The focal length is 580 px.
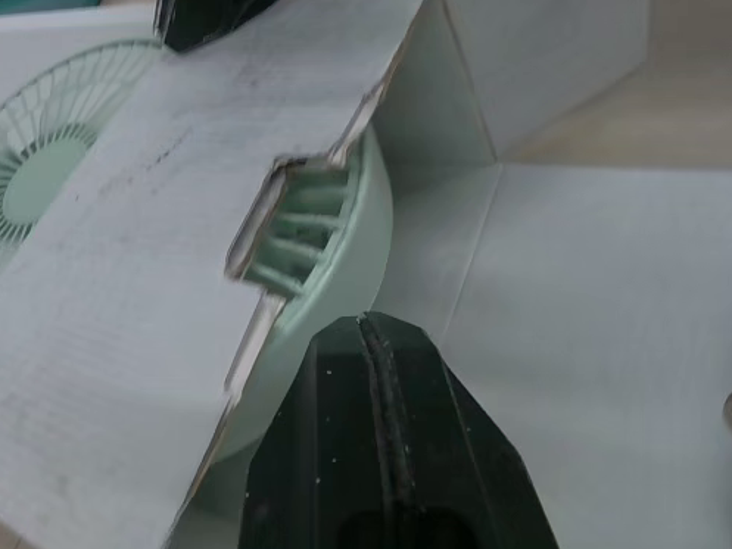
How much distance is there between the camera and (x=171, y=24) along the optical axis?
0.527ft

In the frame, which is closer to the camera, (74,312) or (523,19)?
(74,312)

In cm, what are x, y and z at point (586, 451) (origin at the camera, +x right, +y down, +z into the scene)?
(5.9, 4.7, 15.7)

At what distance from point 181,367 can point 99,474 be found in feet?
0.080

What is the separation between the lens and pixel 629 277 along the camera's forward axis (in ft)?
0.583

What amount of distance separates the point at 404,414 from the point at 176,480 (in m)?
0.052

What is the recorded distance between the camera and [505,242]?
0.200m

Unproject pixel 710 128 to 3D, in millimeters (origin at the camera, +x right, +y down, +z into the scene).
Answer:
(111, -47, 195)

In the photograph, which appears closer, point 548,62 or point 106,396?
point 106,396

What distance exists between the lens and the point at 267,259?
126 millimetres

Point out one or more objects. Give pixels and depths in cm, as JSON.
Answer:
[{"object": "fan", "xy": [311, 231], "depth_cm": 13.0}]

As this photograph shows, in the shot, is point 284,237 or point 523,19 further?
point 523,19

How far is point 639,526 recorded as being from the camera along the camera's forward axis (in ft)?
0.473

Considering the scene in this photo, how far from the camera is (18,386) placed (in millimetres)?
123

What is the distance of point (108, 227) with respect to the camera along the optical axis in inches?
5.50

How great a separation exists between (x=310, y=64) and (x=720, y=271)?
0.127 metres

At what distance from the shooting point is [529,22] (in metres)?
0.175

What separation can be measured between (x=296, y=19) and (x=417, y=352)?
4.47 inches
